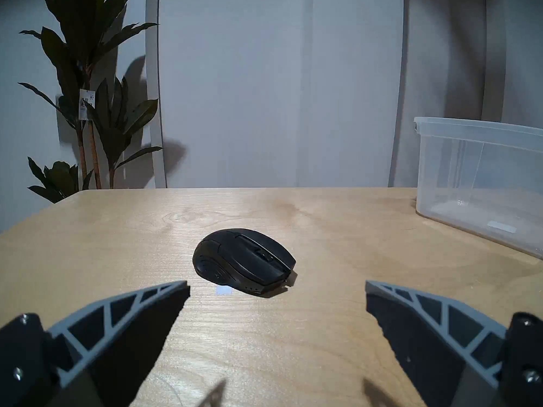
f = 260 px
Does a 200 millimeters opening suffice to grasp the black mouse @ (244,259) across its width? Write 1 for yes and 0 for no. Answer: 1
